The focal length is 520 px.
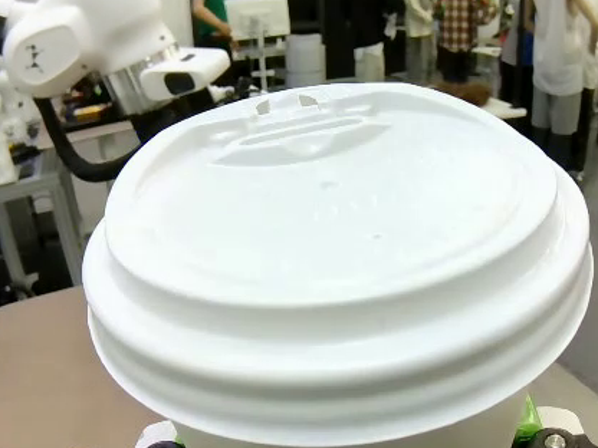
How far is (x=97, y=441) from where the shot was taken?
59.5 centimetres

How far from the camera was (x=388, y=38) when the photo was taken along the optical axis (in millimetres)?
4622

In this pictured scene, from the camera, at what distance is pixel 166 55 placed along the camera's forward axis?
20.13 inches

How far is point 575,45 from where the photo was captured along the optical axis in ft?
8.200

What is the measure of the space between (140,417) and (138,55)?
1.466ft

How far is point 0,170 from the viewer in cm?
194.0

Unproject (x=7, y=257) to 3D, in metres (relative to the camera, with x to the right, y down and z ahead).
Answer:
(-1.269, 0.139, 2.037)

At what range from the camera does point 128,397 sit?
67.0 cm

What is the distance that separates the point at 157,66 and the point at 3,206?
6.017ft

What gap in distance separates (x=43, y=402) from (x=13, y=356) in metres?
0.142

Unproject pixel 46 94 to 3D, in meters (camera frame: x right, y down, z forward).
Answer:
(-0.247, -0.127, 0.461)

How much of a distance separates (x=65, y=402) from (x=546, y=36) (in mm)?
2865

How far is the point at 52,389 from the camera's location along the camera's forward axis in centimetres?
68.4

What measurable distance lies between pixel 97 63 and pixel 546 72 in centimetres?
276.7

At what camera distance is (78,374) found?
2.349 feet

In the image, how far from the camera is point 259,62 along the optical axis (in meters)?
5.047

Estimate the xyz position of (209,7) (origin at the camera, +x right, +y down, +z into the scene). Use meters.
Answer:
(-0.771, -1.816, 4.116)

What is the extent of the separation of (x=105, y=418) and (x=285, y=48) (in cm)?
508.9
